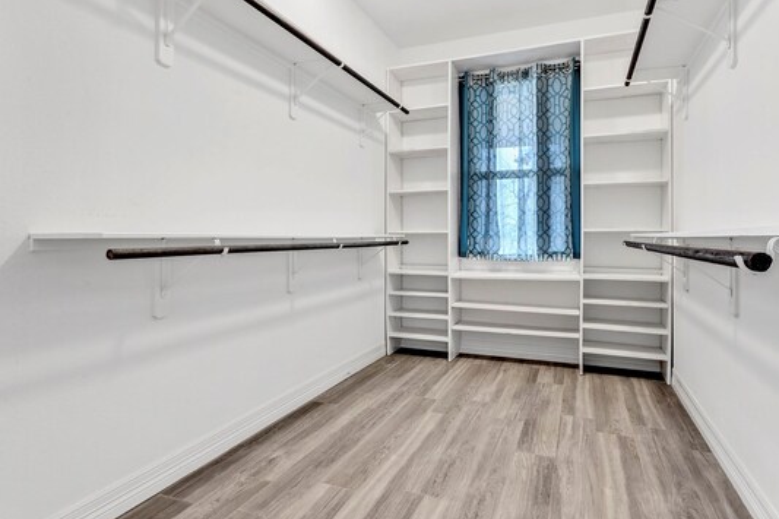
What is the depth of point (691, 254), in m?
1.069
